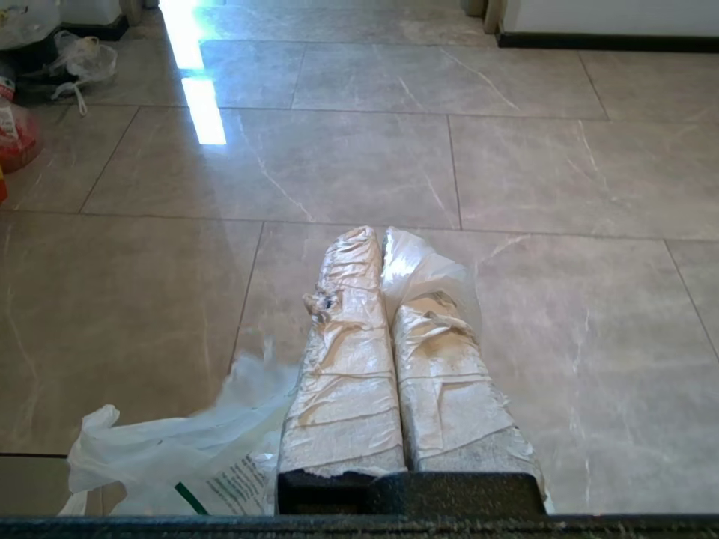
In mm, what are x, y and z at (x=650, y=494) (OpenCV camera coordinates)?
(424, 328, 716)

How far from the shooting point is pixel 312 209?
42.12 inches

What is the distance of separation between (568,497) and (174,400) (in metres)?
0.622

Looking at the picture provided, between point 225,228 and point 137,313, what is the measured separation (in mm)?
255

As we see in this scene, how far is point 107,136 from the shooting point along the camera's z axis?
1230 millimetres

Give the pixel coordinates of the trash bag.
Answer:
[185, 464]

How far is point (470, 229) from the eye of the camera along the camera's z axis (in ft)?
3.423

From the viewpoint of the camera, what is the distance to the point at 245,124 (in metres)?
1.268

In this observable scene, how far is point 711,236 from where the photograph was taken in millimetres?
1050

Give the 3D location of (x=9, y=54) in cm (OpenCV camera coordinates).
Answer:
(-90.7, -55.8, 119.8)

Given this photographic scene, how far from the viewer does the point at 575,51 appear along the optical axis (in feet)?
5.056

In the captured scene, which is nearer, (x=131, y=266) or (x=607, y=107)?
(x=131, y=266)

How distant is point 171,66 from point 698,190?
146.4 cm

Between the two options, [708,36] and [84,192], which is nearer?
[84,192]

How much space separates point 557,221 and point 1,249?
1.190 m

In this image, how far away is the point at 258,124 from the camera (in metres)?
1.269

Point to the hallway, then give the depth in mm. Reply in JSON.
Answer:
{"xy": [529, 165], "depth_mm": 1184}

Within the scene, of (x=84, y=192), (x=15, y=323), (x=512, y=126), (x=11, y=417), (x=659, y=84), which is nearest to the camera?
(x=11, y=417)

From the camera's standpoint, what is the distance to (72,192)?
3.589 ft
